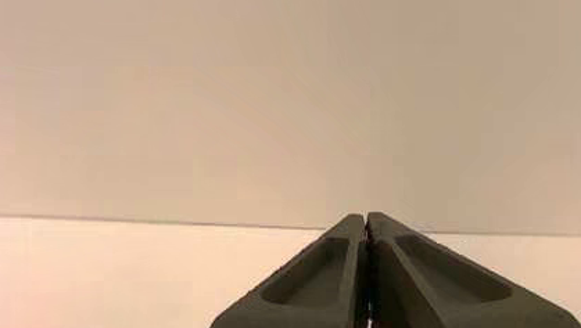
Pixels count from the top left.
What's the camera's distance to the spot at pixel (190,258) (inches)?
21.0

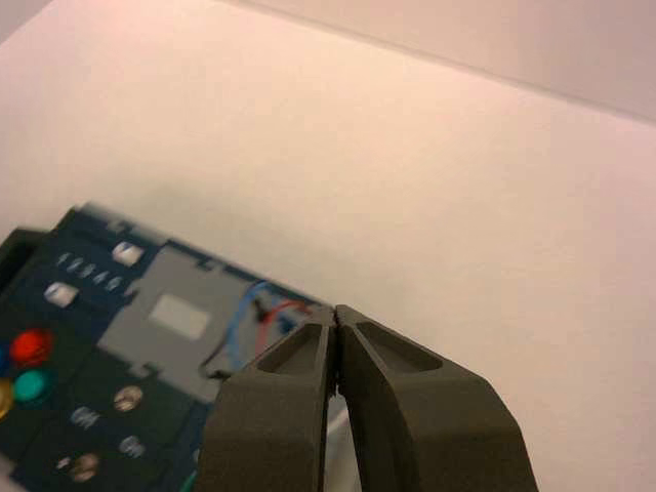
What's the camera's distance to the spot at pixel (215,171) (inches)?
20.7

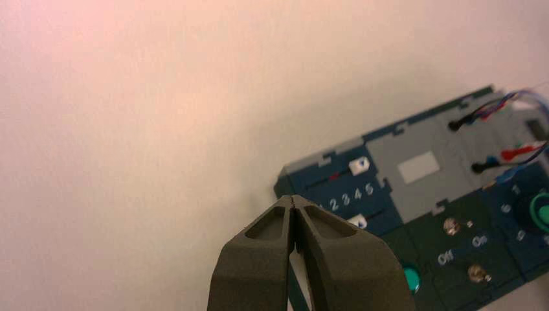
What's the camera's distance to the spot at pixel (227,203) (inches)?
14.9

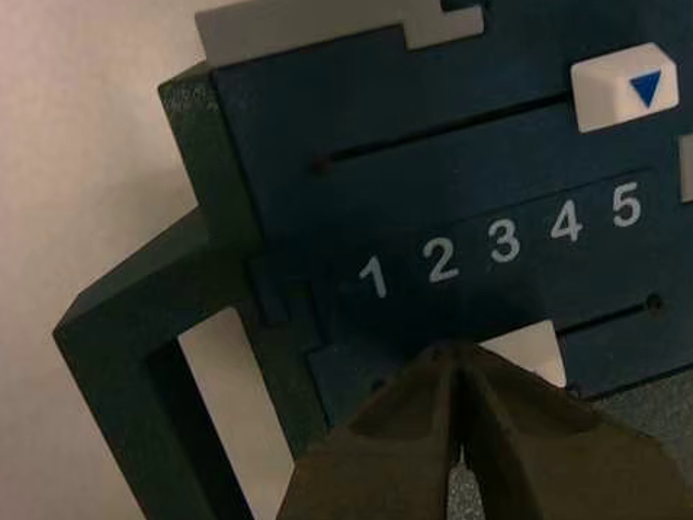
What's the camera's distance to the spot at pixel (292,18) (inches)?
4.6

